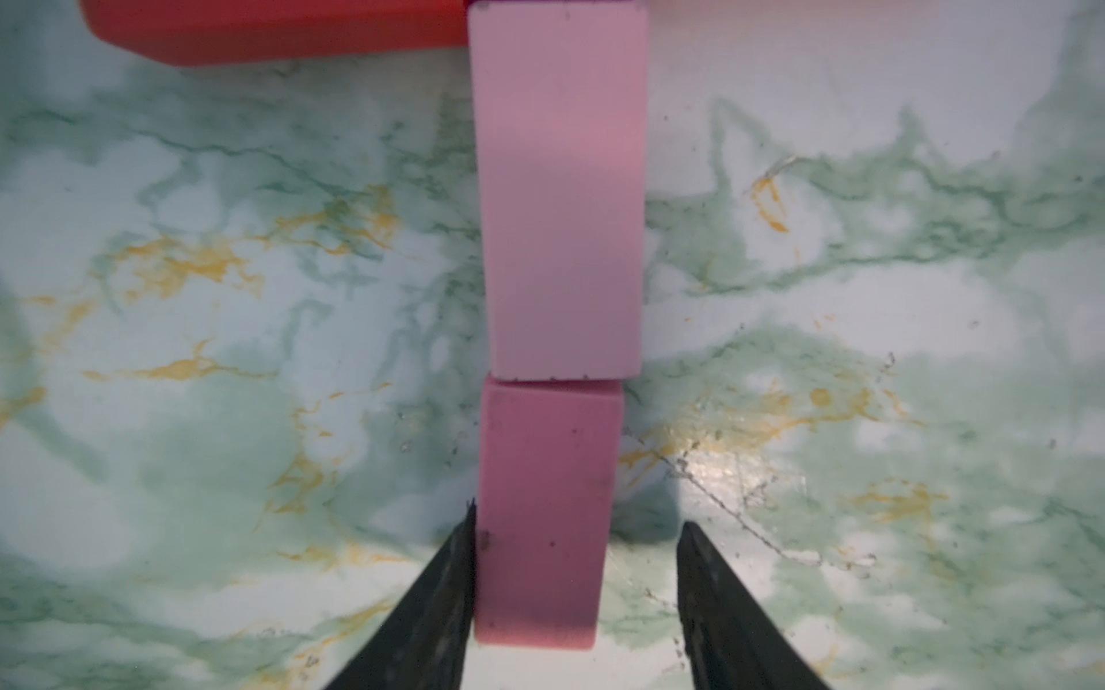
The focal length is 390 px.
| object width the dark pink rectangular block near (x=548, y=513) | 2.7 cm. |
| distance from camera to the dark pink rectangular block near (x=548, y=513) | 7.9 cm. |
